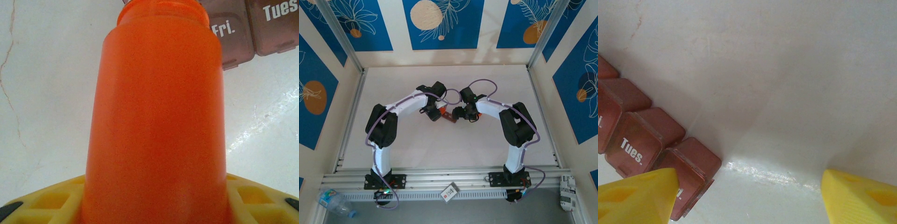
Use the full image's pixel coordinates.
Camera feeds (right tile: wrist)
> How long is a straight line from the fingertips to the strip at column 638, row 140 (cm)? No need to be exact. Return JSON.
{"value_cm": 6}
